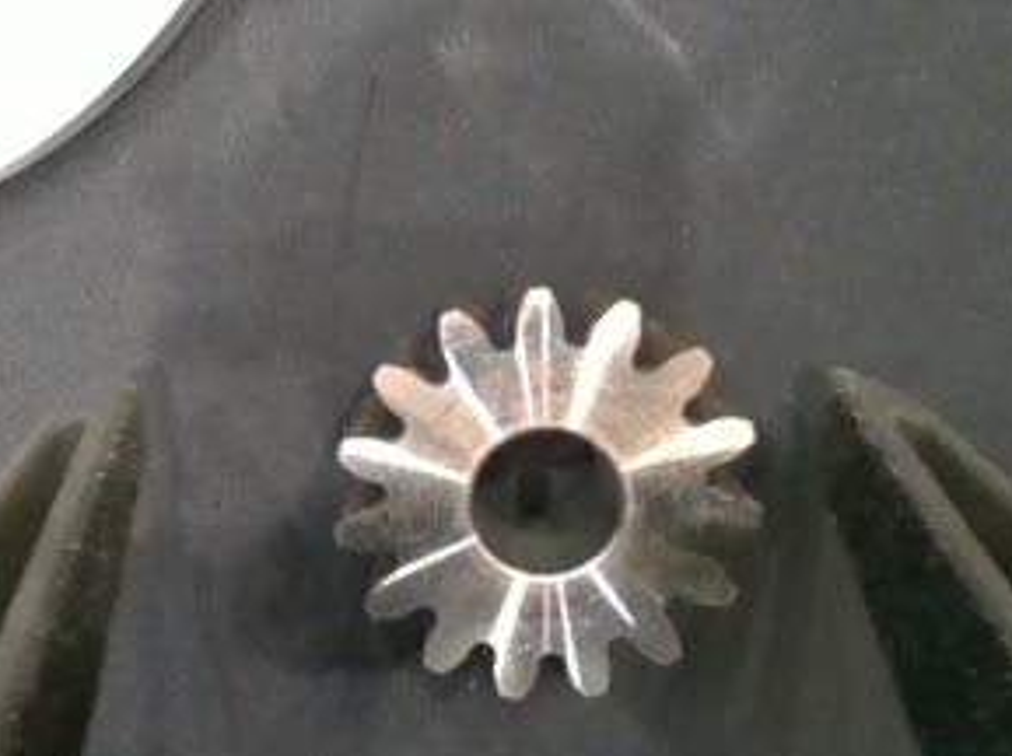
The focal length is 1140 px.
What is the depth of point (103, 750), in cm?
15.0
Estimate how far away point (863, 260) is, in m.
0.129
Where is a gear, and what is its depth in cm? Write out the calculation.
Pixel: (544, 516)
Endpoints: (537, 288), (553, 655)
Apparent size = sqrt((553 - 537)^2 + (655 - 288)^2) = 367 px
Actual size: about 3.9 cm
Depth = focal length * actual size / apparent size = 1140 * 3.9 / 367 = 12.1 cm
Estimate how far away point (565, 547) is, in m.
0.128
